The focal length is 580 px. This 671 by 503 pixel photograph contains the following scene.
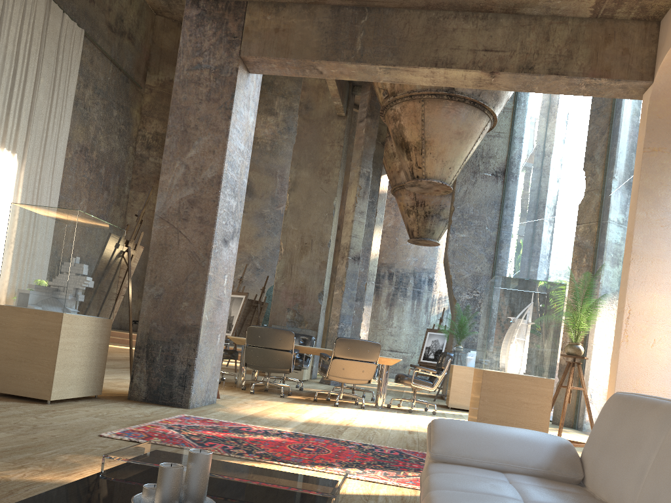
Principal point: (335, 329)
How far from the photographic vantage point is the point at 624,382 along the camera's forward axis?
4831 millimetres

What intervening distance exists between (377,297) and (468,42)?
535 inches

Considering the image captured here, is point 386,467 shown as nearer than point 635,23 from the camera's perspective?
Yes

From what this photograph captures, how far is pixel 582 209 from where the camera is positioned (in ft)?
30.0

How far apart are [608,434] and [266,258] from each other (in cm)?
1797

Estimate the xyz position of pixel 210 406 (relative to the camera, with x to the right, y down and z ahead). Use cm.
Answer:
(-123, 76, 568)

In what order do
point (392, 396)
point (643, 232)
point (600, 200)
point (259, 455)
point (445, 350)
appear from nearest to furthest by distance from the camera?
point (259, 455) < point (643, 232) < point (600, 200) < point (392, 396) < point (445, 350)

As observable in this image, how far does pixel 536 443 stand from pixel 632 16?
14.5 feet

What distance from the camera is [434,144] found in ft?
30.5

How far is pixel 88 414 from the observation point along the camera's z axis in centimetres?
427

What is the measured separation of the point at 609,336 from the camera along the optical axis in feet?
75.1

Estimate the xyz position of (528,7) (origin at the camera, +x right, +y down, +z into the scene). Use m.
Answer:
(1.65, -2.76, 4.94)

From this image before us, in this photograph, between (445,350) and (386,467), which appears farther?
(445,350)

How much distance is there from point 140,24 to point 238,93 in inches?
674

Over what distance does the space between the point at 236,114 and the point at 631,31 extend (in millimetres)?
3552

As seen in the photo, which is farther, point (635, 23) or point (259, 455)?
point (635, 23)

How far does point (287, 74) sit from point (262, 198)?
14.1 m

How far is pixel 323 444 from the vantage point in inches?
170

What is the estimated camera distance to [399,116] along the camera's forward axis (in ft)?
31.0

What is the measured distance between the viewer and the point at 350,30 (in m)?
5.25

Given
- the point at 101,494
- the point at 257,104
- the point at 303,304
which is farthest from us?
the point at 303,304

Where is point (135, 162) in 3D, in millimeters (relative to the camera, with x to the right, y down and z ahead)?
(-7030, -5876, 20224)

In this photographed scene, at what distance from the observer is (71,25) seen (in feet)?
51.8
